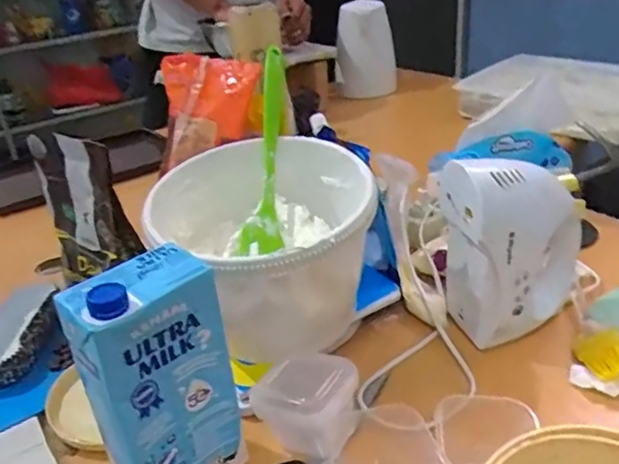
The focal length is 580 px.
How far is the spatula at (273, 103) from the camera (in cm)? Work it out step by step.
Opposite edges: (280, 51), (248, 255)
Real size ≈ 21.4 cm
Size in pixels = √((280 - 248)² + (255 - 51)²) = 206 px
Depth = focal length · real size / size in pixels = 580 · 21.4 / 206 = 60.3 cm
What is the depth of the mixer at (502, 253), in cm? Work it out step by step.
Opposite edges: (491, 158), (491, 348)
Real size ≈ 19.0 cm
Size in pixels = 348 - 158 = 190 px
Depth = focal length · real size / size in pixels = 580 · 19.0 / 190 = 58.0 cm
